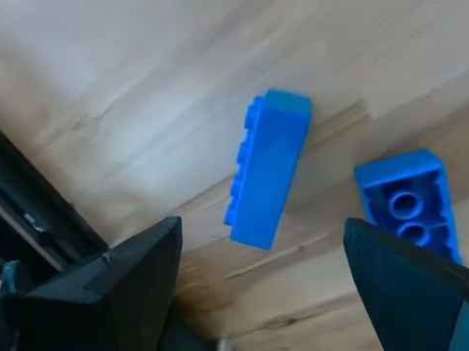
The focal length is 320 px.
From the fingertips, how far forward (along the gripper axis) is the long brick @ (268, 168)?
2.0 centimetres
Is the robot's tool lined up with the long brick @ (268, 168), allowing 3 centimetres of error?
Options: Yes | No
Yes
